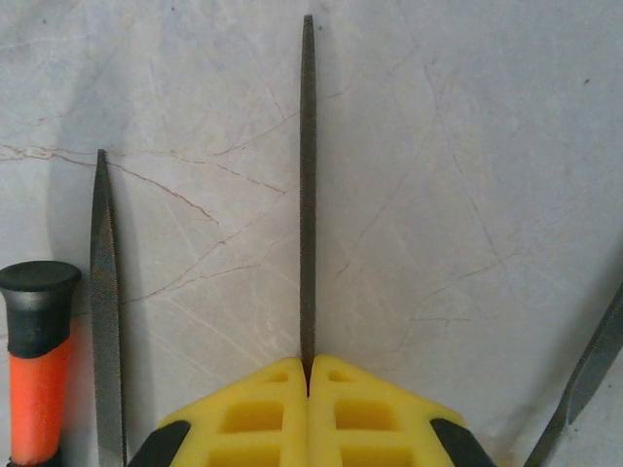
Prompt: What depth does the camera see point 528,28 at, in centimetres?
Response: 7.7

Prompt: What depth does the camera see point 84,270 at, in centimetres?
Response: 9.2

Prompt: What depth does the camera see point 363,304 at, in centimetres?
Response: 9.0

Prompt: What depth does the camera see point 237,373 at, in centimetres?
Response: 9.5

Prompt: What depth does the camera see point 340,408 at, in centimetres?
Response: 6.9

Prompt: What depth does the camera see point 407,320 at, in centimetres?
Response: 9.0

